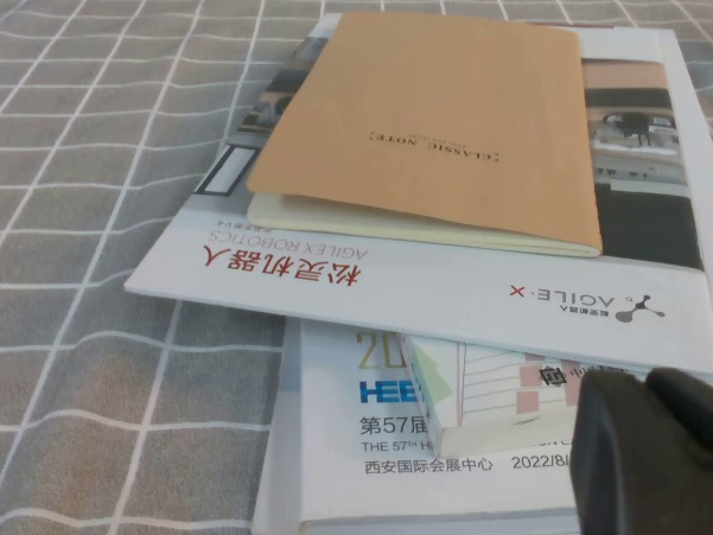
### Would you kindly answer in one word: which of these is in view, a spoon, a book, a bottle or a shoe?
Book

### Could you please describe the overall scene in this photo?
Several printed items are stacked on a grey cloth with a pattern of white grid lines. The items overlap one another, and some carry Chinese and English text. A dark object, likely part of the gripper, reaches in from the lower right corner.

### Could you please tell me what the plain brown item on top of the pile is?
It is a notebook with a tan cover.

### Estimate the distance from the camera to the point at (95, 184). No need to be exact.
16in.

